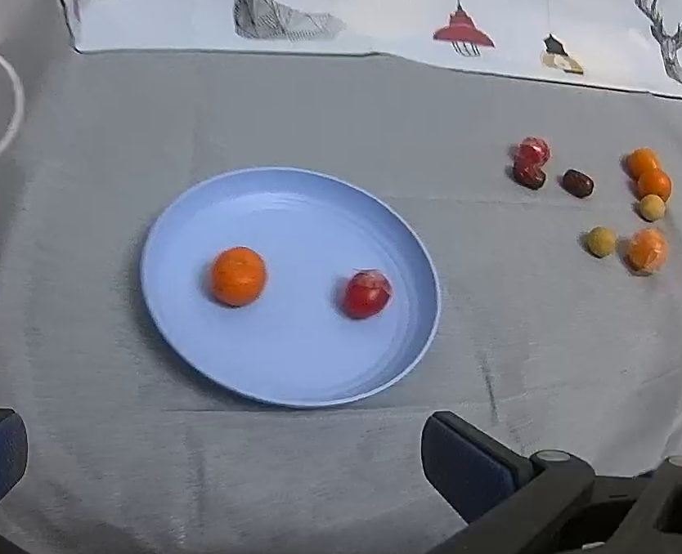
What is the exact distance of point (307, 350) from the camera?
1.283ft

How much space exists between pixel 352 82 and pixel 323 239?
0.232 metres

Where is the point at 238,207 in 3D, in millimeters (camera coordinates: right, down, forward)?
(-76, -52, 445)

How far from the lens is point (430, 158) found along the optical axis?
1.800ft

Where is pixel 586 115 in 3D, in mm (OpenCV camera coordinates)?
(294, -184, 655)

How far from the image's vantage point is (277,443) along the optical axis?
349 millimetres

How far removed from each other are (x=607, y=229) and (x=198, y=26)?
47.4cm

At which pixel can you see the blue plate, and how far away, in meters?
(163,247), 0.402 meters

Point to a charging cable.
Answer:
(20, 97)

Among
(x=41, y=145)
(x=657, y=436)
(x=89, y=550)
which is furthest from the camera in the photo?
(x=41, y=145)

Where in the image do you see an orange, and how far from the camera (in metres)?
[237, 275], 0.387 metres

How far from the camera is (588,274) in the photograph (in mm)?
496

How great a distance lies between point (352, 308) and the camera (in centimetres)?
41.1

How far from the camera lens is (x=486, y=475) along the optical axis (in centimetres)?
11.3

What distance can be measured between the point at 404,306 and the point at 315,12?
0.407 metres

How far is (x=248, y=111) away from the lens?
540 millimetres

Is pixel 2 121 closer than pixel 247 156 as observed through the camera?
Yes

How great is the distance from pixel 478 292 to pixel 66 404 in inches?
11.93

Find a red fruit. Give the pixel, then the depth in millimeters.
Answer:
(365, 293), 407 millimeters

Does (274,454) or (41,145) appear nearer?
(274,454)

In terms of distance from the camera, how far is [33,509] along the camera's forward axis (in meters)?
0.294
